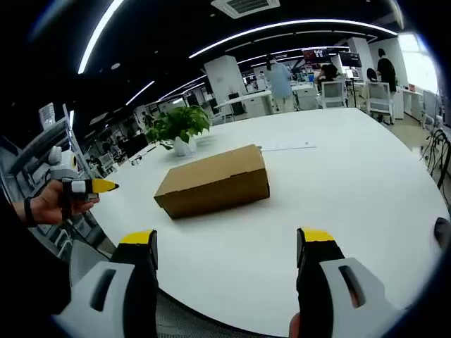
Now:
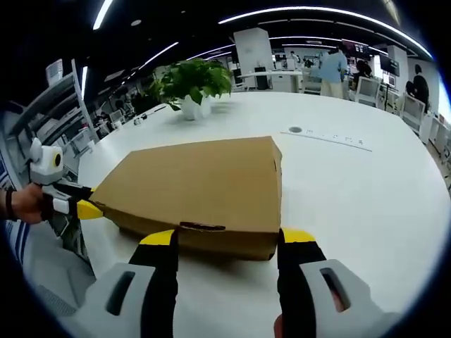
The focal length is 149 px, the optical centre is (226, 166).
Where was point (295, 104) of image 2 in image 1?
[260, 127]
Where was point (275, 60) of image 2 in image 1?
[247, 83]
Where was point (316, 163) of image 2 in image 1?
[270, 165]
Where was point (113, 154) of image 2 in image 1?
[123, 190]
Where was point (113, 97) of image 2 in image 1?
[98, 140]
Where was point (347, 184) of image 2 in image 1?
[290, 172]
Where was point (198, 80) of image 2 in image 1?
[183, 124]
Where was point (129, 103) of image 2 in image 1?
[115, 145]
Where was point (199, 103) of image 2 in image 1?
[187, 142]
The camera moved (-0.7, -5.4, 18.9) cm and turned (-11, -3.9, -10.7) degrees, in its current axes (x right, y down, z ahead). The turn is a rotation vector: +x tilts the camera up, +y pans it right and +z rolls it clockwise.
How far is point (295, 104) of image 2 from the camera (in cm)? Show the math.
In image 1: (260, 127)
Lens distortion: too large to triangulate
Depth: about 59.6 cm
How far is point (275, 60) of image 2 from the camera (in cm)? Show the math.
In image 1: (247, 83)
Lens distortion: too large to triangulate
Depth: about 421.7 cm
